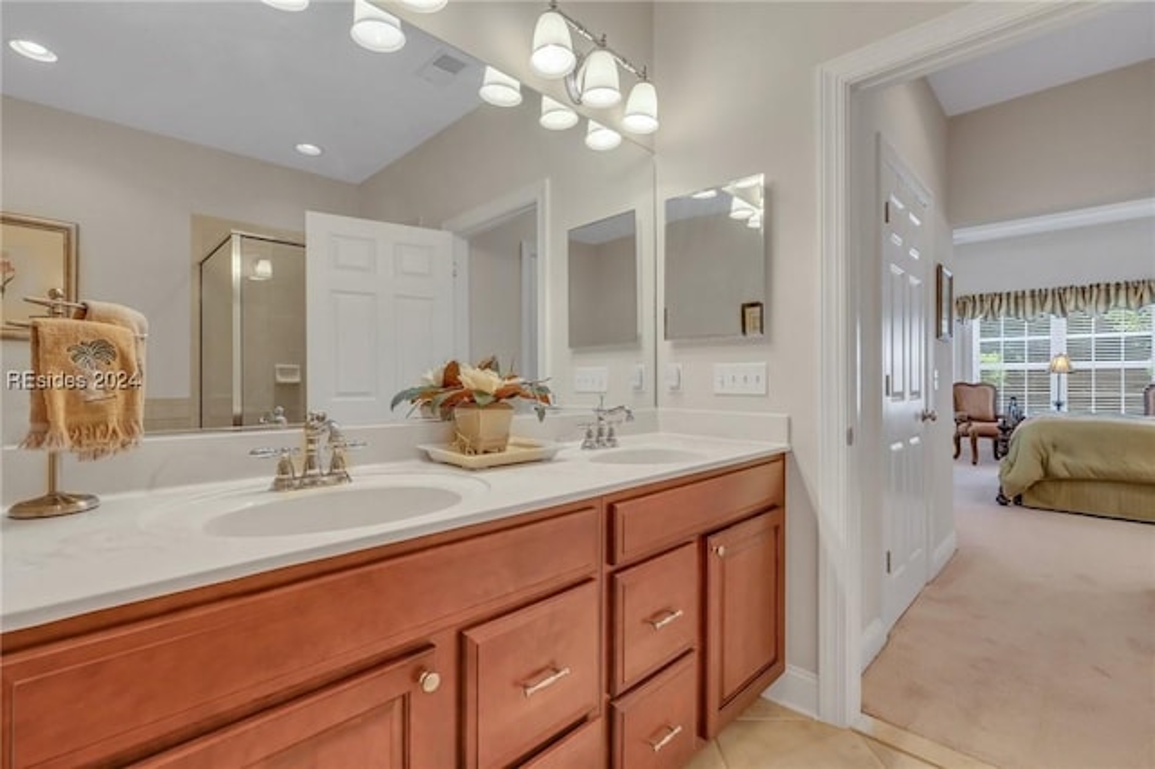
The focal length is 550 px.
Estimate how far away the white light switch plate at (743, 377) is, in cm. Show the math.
Opposite edges: (714, 379), (766, 379)
Real span ≈ 18.5 cm
Span in pixels = 766 - 714 = 52 px
Distance from the camera = focal length * real span / span in pixels = 550 * 18.5 / 52 = 195.7 cm
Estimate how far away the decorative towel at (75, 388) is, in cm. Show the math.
Opposite edges: (84, 320), (84, 459)
Real span ≈ 22.3 cm
Span in pixels = 459 - 320 = 139 px
Distance from the camera = focal length * real span / span in pixels = 550 * 22.3 / 139 = 88.2 cm
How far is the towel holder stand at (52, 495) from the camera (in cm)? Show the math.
Opposite edges: (61, 289), (27, 519)
Real span ≈ 38.8 cm
Span in pixels = sqrt((61 - 27)^2 + (519 - 289)^2) = 232 px
Distance from the camera = focal length * real span / span in pixels = 550 * 38.8 / 232 = 92.0 cm
